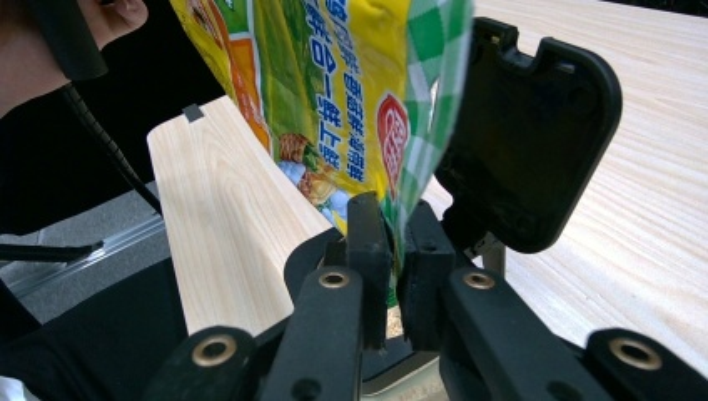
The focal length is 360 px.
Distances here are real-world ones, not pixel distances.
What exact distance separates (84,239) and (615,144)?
1.54 m

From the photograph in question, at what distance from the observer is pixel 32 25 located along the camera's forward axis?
0.20 meters

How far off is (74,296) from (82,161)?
1.378ft

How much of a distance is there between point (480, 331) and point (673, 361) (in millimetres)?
28

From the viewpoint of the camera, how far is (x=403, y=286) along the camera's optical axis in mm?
83

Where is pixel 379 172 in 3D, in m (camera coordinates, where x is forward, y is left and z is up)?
(0.097, -0.007, 0.007)

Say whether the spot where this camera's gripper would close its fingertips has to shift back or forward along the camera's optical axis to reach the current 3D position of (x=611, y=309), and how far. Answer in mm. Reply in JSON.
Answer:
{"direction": "forward", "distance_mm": 92}

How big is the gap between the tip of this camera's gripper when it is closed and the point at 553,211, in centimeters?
5.7

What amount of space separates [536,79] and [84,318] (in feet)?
1.44

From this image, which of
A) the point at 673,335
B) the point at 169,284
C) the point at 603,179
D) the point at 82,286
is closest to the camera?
the point at 673,335

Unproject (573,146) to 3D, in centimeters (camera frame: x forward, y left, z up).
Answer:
(10.6, -6.5, 1.6)

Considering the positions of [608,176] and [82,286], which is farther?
[82,286]

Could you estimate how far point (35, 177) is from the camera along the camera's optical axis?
1.11 metres

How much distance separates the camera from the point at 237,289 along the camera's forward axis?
0.883 ft

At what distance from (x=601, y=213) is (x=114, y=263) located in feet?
4.37

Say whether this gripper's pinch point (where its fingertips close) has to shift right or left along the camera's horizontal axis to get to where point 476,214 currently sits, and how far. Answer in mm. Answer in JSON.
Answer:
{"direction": "right", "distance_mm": 43}

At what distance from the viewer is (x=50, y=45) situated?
0.20m

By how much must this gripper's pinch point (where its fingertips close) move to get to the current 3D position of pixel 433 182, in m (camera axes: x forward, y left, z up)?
(0.194, -0.058, 0.021)

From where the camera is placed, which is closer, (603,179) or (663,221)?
(663,221)

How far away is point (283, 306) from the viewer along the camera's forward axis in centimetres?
25.0

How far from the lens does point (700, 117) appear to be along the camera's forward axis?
0.29 m

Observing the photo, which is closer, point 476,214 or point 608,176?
point 476,214

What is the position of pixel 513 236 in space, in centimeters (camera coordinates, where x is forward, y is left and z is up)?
(13.7, -6.0, -1.4)

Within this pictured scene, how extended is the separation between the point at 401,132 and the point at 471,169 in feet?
0.27

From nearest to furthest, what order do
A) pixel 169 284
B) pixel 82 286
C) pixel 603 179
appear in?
pixel 603 179, pixel 169 284, pixel 82 286

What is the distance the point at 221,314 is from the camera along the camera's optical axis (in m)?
0.26

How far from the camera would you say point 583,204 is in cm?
25.9
